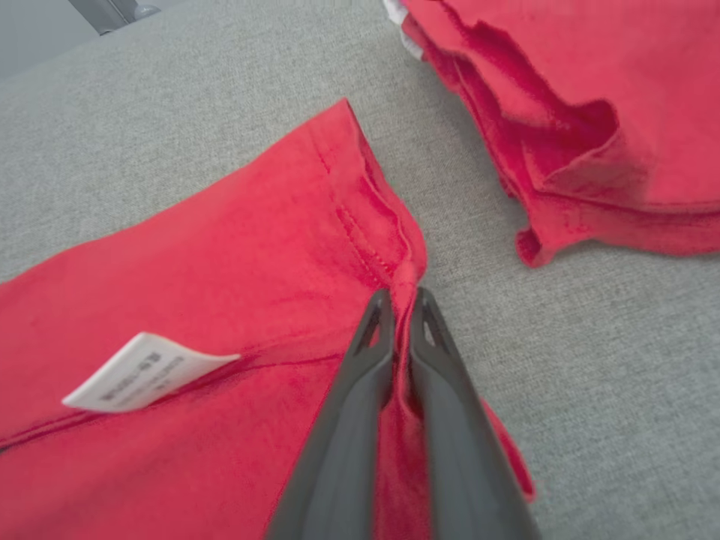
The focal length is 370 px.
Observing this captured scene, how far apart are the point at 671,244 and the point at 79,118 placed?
0.297 meters

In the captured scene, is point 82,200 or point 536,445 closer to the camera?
point 536,445

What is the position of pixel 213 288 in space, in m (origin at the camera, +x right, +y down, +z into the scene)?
(-0.053, 0.007, 0.139)

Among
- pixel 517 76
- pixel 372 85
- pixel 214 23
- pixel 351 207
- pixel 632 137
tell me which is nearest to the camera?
pixel 632 137

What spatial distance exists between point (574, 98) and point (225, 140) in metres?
0.154

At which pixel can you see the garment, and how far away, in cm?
[208,300], 13.6 cm

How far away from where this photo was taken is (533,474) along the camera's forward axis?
0.111 meters

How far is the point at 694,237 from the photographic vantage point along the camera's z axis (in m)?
0.114

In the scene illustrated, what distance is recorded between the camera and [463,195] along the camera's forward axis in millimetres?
148

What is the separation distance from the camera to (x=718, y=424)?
10.5cm

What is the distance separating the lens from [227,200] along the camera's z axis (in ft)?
0.499

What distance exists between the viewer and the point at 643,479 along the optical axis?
105 mm

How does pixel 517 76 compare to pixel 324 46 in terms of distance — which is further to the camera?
pixel 324 46

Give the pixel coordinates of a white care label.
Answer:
[144,371]

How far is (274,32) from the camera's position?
8.52 inches

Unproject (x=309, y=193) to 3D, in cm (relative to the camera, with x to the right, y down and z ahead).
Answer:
(-1.9, -2.8, 13.9)

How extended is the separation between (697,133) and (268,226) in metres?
0.146

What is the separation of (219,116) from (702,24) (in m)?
0.207

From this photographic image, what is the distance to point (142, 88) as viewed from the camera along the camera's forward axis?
21.7cm
